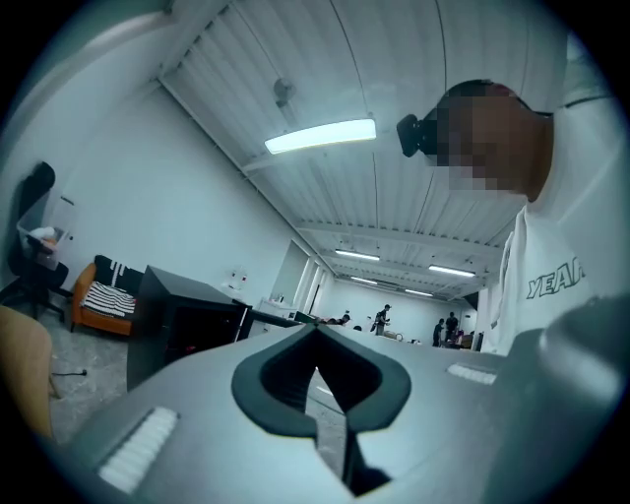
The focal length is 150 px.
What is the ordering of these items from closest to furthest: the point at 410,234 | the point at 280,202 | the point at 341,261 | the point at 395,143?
the point at 395,143 → the point at 410,234 → the point at 280,202 → the point at 341,261

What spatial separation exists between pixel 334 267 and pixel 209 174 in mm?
4294

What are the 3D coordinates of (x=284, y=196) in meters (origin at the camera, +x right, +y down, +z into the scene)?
(-0.636, -1.158, 2.913)

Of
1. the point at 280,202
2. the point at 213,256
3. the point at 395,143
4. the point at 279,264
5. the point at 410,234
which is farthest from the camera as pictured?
the point at 279,264

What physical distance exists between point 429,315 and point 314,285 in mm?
4502

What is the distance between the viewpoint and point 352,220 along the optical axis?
293.8 centimetres

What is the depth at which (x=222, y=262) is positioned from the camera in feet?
7.512

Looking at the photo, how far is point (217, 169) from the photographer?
6.182ft

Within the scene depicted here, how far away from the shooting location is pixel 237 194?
2.318m

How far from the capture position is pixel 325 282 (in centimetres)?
500.6

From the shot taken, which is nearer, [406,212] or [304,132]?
[304,132]

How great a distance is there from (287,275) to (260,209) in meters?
1.959

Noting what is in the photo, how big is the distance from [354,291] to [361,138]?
498.3cm

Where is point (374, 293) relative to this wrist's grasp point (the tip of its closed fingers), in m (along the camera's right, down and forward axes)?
(2.132, 1.457, 5.024)

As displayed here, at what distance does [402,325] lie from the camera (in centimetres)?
471.0

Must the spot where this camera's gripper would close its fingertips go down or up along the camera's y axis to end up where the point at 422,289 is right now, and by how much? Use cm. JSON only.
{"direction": "down", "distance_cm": 130.7}

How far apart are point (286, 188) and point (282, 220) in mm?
935

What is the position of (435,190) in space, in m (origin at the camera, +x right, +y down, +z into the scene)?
(1.564, -0.816, 1.557)

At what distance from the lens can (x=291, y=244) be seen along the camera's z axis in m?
4.001

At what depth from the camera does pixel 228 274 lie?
95.29 inches

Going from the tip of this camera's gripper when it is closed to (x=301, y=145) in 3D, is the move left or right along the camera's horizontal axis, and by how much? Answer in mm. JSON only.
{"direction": "left", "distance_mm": 150}

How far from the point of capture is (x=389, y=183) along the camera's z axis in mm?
1797

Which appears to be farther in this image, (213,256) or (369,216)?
(369,216)

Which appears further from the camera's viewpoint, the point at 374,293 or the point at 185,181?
the point at 374,293

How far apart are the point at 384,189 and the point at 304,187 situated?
1.317 meters

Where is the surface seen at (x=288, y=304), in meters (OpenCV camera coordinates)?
(-0.811, 1.563, 4.284)

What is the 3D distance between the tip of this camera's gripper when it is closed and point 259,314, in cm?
63.5
